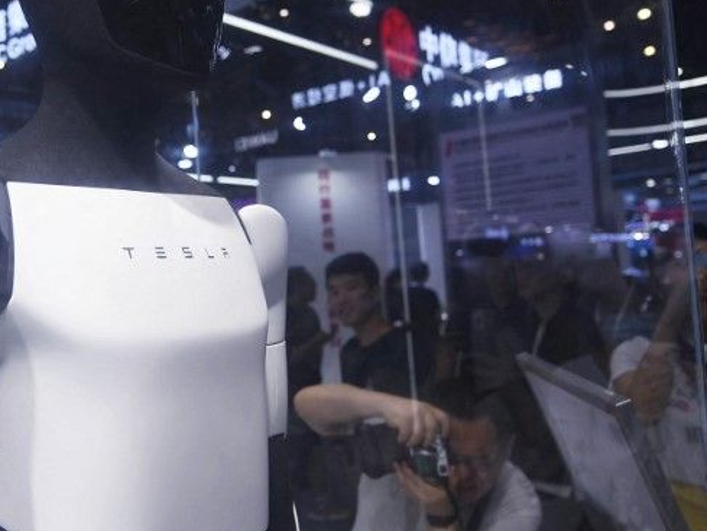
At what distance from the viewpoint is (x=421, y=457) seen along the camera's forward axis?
4.87 feet

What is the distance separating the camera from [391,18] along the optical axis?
2.31 meters

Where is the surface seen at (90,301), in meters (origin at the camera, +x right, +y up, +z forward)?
(-0.25, -0.03, 0.74)

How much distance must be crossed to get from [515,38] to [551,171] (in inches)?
13.5

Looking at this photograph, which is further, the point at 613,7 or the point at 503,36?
the point at 503,36

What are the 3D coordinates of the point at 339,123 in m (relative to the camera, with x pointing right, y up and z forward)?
(-0.04, 0.39, 2.27)

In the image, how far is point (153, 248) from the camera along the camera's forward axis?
808 mm

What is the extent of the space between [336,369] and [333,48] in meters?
0.94

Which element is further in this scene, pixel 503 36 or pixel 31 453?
pixel 503 36

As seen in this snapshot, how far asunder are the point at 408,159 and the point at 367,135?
0.14 m

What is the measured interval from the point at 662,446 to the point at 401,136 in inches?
42.3

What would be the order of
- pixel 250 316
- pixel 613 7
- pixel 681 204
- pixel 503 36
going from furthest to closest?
pixel 503 36 > pixel 613 7 > pixel 681 204 > pixel 250 316

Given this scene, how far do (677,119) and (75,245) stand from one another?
102cm

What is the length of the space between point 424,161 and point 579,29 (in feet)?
1.70

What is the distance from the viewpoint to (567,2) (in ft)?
6.13

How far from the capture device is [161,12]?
0.84 m

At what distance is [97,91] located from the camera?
2.79ft

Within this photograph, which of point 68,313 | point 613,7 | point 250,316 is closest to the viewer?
point 68,313

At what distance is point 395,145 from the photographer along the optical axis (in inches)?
88.0

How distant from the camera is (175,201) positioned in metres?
0.88

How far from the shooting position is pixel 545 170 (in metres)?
1.96

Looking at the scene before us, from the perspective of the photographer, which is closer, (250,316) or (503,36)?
(250,316)

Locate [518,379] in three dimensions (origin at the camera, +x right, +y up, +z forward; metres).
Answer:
(0.39, -0.27, 1.90)
